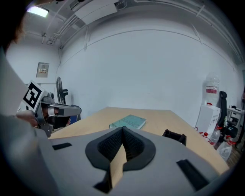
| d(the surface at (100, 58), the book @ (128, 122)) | 112.0 cm |
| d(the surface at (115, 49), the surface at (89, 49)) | 67.5 cm |
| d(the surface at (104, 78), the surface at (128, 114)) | 68.6 cm |
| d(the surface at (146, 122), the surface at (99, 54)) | 129.3 cm |
